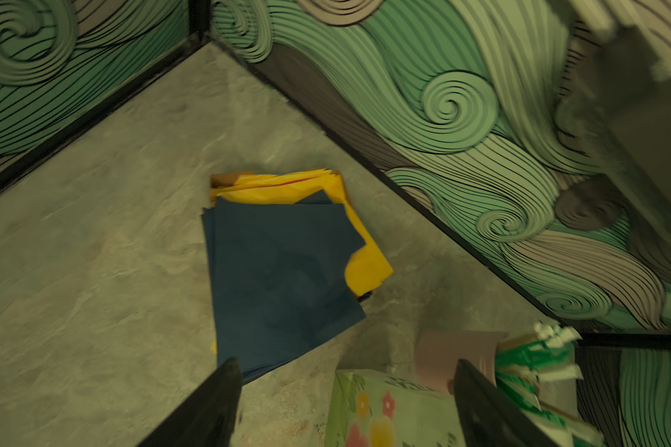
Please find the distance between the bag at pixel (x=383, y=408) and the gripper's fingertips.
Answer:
~235 millimetres
